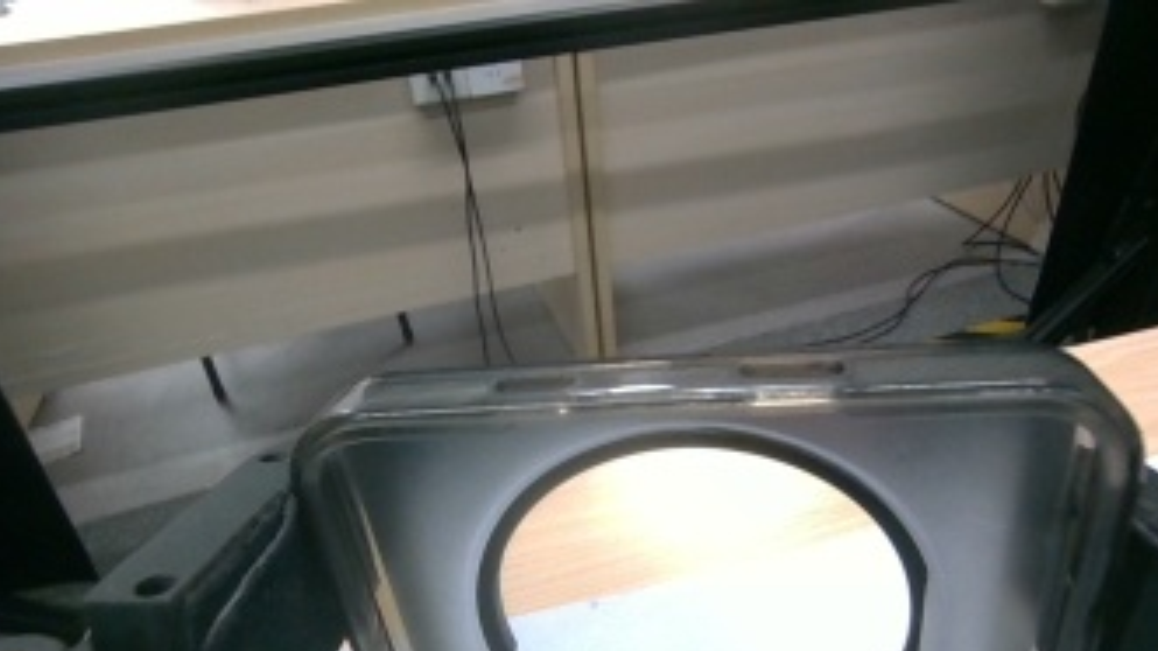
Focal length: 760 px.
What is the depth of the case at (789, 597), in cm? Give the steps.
Real span ~ 7.5 cm
Edge pixels: (349, 614), (1104, 586)
Apparent span = sqrt((1104 - 349)**2 + (614 - 586)**2) = 756 px
Distance = focal length * real span / apparent span = 760 * 7.5 / 756 = 7.5 cm
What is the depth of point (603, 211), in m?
1.393
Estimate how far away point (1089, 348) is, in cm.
41.0
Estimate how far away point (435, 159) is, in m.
1.210
